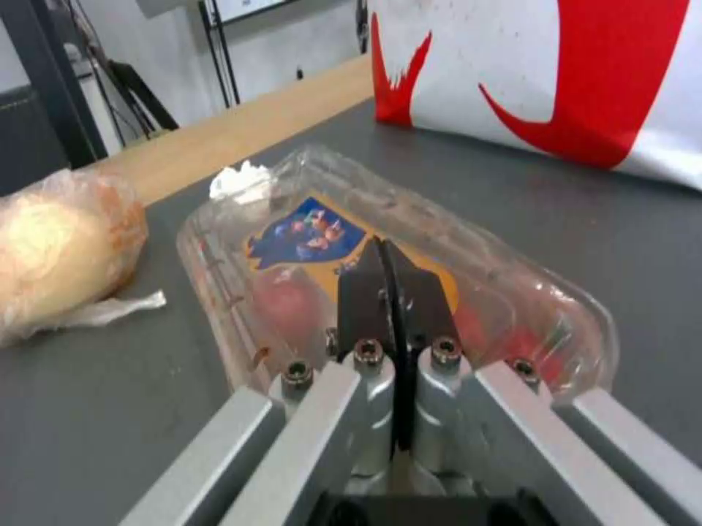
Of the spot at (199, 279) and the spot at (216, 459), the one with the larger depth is the spot at (199, 279).
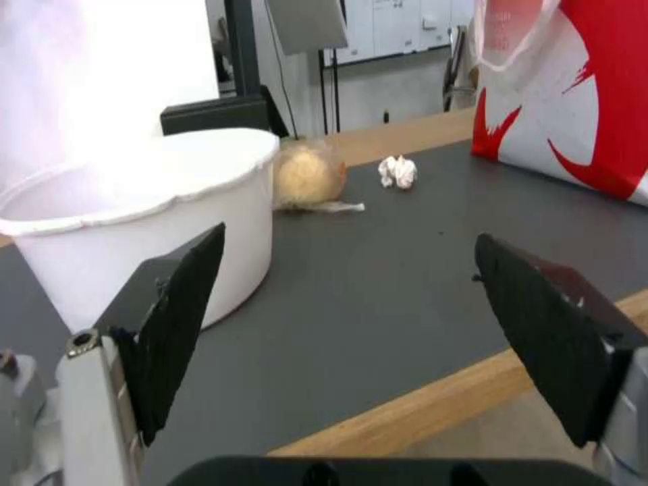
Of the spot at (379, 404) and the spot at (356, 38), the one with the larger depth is the spot at (356, 38).
